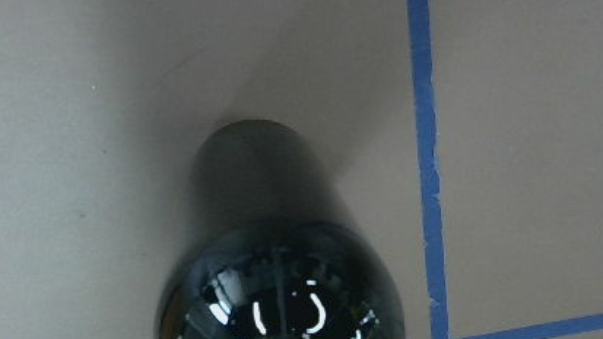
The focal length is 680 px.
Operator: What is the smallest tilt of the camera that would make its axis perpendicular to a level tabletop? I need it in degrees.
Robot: 17 degrees
